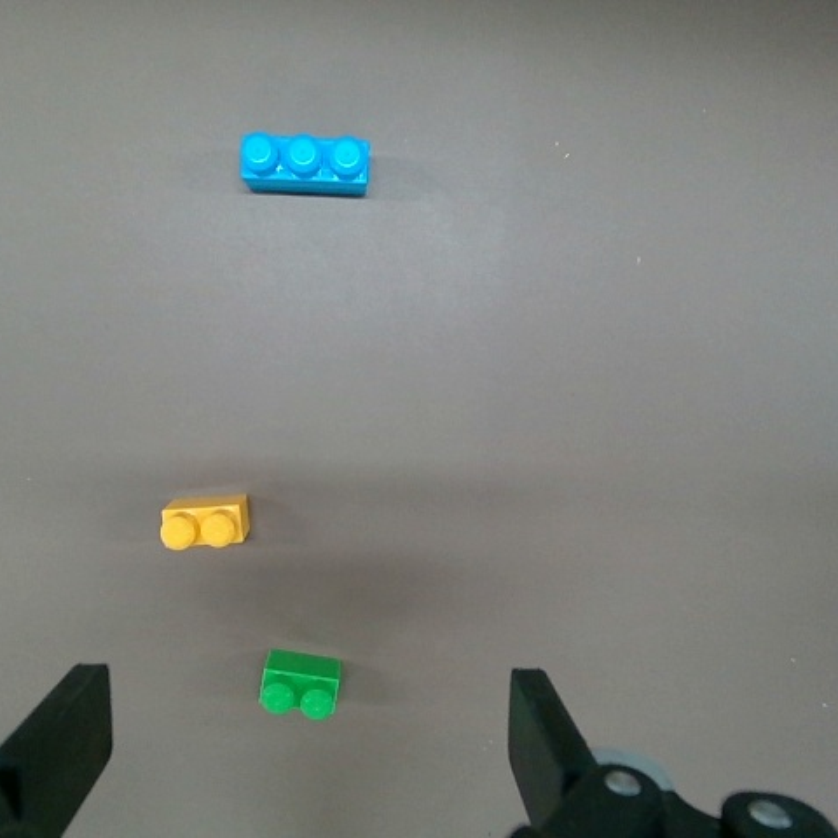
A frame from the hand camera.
Prompt: Figure out whether the yellow block at [194, 522] lies left or right of the hand.
Response: left

Prompt: how far ahead along the gripper direction is the yellow block at [194, 522]
Give it in cm. Digits only.
Response: 36.1

